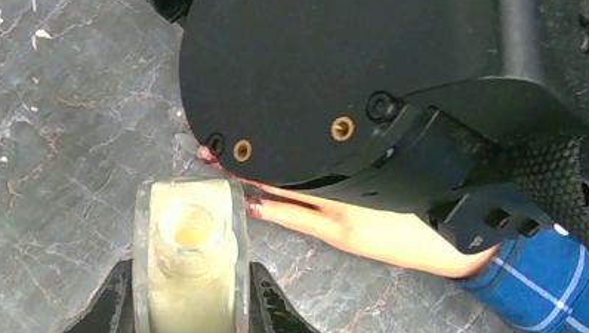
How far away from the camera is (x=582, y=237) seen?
0.456 feet

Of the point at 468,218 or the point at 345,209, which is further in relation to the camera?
the point at 345,209

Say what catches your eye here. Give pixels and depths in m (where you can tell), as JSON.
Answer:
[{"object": "small pale bottle", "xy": [191, 255], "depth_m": 0.114}, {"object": "nails", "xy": [259, 196]}]

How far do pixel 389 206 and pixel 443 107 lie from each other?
4.1 cm

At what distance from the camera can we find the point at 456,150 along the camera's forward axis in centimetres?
13.3

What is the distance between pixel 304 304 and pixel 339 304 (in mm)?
23

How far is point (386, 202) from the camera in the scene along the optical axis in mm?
145

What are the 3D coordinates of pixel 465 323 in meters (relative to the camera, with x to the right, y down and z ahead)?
(0.105, 0.098, 0.412)

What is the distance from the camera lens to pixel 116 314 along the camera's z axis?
10.3cm

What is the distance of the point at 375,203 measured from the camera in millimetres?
144

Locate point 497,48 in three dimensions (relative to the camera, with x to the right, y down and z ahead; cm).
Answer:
(3.0, -1.8, 10.2)

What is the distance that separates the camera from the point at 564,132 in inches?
5.16

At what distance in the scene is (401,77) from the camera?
10.8 cm

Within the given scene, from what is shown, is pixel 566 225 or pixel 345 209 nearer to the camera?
pixel 566 225

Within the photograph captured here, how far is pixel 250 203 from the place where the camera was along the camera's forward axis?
0.349 metres

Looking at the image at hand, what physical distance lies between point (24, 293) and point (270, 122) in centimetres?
24.0

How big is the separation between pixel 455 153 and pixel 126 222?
0.780 feet
